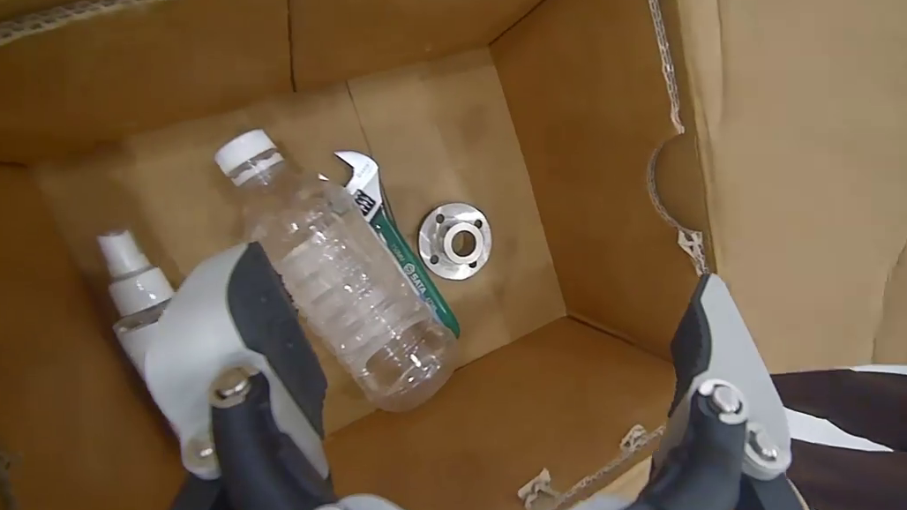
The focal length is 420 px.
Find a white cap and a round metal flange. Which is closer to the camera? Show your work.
White cap: pixel (137, 287), depth ≈ 21.1 cm
Round metal flange: pixel (454, 238), depth ≈ 30.1 cm
Compare the depths: 21.1 < 30.1
Closer: white cap
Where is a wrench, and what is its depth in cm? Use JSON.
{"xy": [364, 186], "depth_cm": 26.8}
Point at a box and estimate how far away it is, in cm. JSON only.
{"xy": [772, 93], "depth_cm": 17.8}
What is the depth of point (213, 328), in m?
0.082
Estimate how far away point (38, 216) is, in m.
0.199
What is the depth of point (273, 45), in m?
0.176
